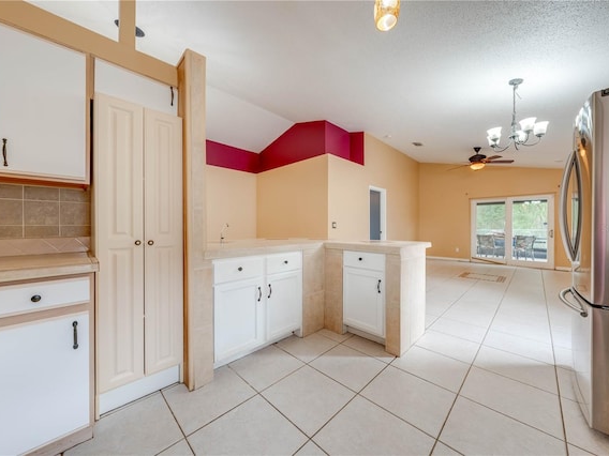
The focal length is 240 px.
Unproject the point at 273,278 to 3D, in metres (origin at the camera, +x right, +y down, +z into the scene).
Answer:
(-0.29, 0.47, 2.25)

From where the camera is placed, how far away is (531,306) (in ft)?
11.5

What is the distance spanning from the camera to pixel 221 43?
91.6 inches

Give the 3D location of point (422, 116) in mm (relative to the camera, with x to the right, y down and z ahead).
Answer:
(1849, -1766, 3872)

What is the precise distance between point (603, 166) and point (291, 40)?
2.39 meters

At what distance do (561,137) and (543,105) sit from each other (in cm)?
164

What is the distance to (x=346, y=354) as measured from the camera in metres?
2.19

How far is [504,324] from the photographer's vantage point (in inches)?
113

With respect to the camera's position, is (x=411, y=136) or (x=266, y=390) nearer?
(x=266, y=390)

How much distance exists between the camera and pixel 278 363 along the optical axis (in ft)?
6.68

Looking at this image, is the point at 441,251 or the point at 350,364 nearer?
the point at 350,364

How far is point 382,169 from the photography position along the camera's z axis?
5448 mm

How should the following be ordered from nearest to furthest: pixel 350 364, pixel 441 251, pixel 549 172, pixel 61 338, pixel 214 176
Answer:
pixel 61 338 < pixel 350 364 < pixel 214 176 < pixel 549 172 < pixel 441 251

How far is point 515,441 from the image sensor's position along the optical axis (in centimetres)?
134

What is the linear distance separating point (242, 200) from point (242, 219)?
15.3 inches

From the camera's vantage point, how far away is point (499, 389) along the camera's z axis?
176cm

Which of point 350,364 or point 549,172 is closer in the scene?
point 350,364

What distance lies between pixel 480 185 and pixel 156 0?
27.3ft

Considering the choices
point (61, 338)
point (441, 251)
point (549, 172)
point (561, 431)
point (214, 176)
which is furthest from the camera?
point (441, 251)

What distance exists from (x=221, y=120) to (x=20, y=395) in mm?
3741

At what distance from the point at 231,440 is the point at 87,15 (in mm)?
3522

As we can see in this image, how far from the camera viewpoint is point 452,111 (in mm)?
3625

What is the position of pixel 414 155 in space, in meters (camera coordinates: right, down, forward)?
(3.05, -2.03, 6.89)
